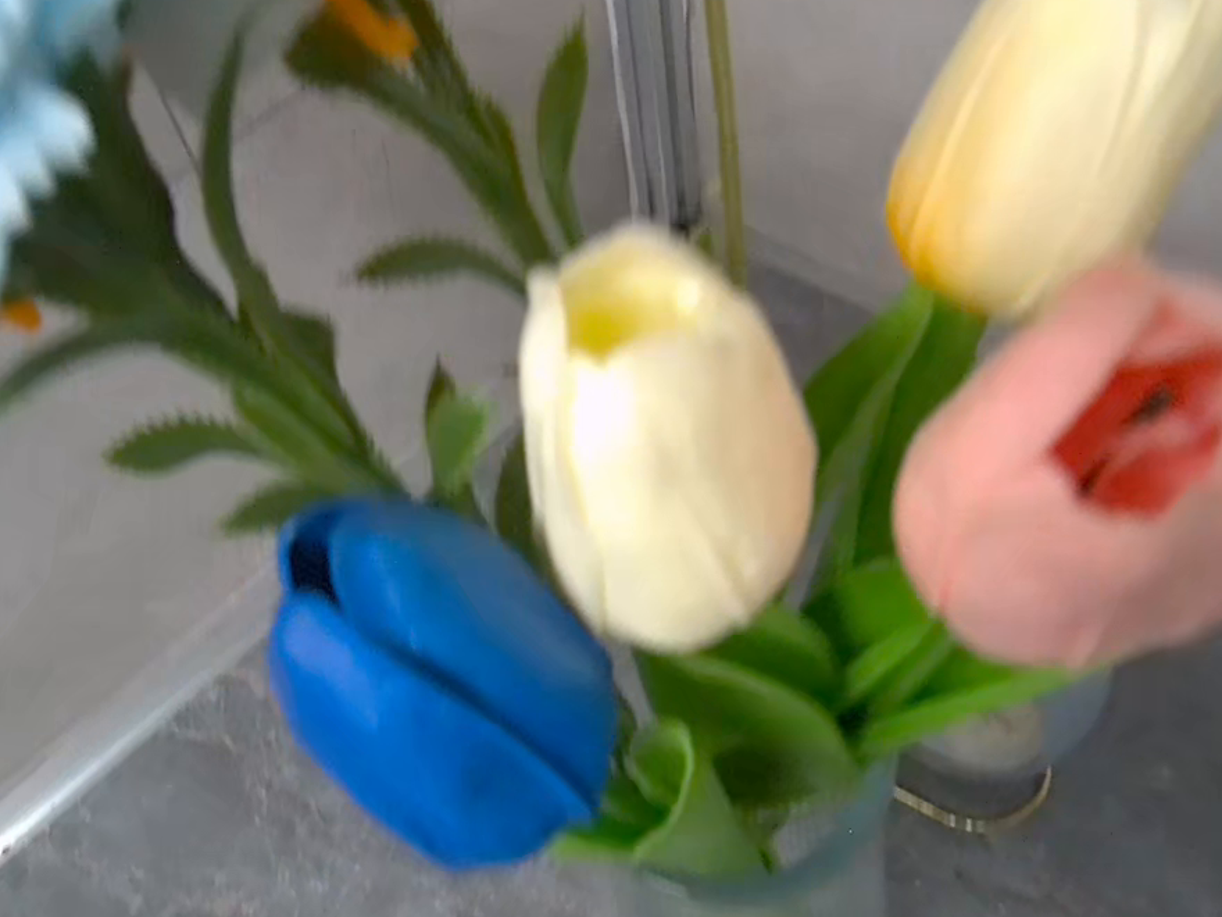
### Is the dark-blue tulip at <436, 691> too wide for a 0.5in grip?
Yes.

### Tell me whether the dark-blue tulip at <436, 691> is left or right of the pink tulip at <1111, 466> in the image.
left

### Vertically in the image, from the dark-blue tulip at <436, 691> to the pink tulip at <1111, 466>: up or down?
up

